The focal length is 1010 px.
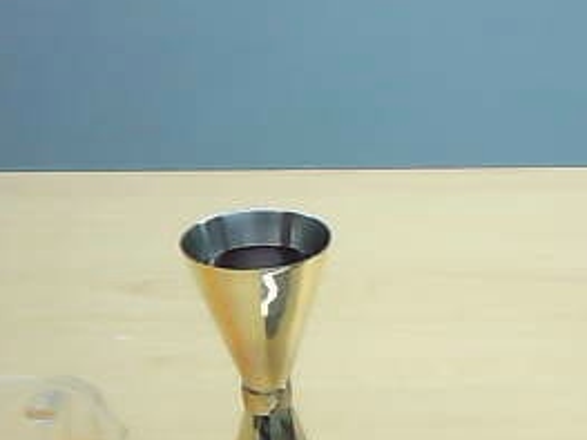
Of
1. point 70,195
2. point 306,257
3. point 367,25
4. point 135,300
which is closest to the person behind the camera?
point 306,257

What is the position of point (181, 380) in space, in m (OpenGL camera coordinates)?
(-0.051, -0.073, -0.469)

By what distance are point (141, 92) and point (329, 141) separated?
331mm

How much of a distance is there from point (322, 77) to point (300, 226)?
4.934ft

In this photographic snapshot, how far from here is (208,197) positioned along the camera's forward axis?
0.688 metres

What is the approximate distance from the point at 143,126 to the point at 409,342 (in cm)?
140.7

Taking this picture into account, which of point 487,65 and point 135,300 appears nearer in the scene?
point 135,300

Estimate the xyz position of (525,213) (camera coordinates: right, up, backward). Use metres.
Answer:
(0.147, 0.005, -0.636)

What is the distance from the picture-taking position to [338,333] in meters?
0.503

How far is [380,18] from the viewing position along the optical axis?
5.739ft

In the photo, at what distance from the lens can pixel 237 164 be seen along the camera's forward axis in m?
1.860

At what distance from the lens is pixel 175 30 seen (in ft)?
5.824

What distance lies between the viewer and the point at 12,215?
0.672 metres

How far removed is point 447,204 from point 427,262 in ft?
0.309

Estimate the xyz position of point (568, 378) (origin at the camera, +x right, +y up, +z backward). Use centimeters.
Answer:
(12.5, -7.2, -44.9)

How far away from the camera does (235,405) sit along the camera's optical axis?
44.8cm

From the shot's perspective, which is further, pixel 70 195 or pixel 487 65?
pixel 487 65

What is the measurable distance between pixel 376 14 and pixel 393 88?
0.426 ft

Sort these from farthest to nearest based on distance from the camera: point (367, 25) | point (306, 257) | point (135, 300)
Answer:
point (367, 25) > point (135, 300) > point (306, 257)

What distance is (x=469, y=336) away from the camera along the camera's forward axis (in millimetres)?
493

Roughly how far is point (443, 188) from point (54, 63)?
49.32 inches

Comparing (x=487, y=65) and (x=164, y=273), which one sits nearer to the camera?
(x=164, y=273)

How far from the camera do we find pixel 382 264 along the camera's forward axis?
0.575m
